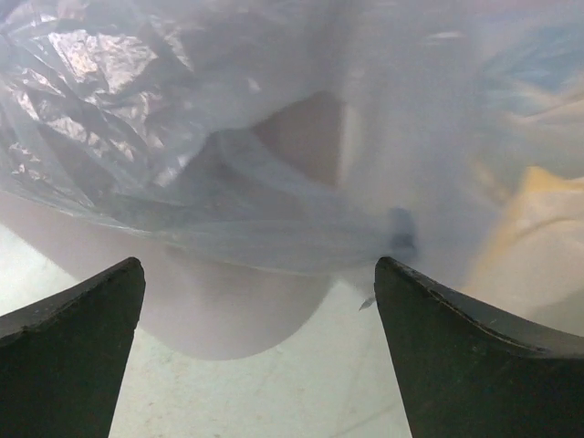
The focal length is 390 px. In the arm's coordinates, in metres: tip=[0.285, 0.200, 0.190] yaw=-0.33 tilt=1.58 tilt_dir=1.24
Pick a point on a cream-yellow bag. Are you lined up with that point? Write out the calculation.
Cream-yellow bag: at (557, 273)
Spot straight below the gripper: (307, 398)
Error right in the image ~ 0.185 m
Error up in the image ~ 0.061 m
Image right, in the arm's axes = (cos(yaw), sin(yaw)) = (cos(-0.33), sin(-0.33)) = (0.946, -0.324)
Image up, in the arm's axes = (-sin(yaw), cos(yaw)) = (0.324, 0.946)
Move = error right * image right + error up * image up = 0.185 * (0.946, -0.324) + 0.061 * (0.324, 0.946) = (0.195, -0.002) m
Goal = tip + move = (0.285, 0.200) + (0.195, -0.002) = (0.480, 0.198) m
Length of the move = sqrt(0.195**2 + (-0.002)**2) = 0.195 m
Lined up (within 0.02 m)? 0.195 >= 0.02, so no
